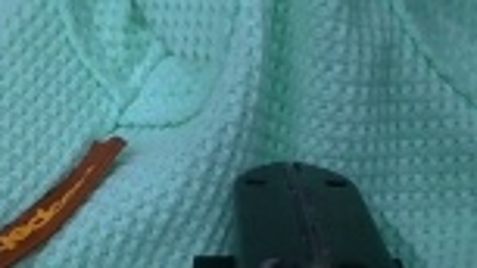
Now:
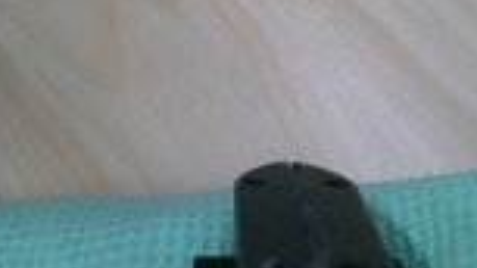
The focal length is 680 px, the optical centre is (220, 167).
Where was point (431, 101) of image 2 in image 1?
out of view
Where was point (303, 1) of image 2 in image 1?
out of view
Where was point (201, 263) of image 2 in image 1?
on the gripper
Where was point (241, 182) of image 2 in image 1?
on the gripper
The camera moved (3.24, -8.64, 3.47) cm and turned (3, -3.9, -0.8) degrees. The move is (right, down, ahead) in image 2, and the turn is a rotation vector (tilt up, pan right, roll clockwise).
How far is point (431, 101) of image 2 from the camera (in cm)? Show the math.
In image 1: out of view, so can't triangulate
Depth ≈ 13.5 cm
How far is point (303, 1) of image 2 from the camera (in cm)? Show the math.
In image 1: out of view, so can't triangulate
Depth ≈ 15.2 cm
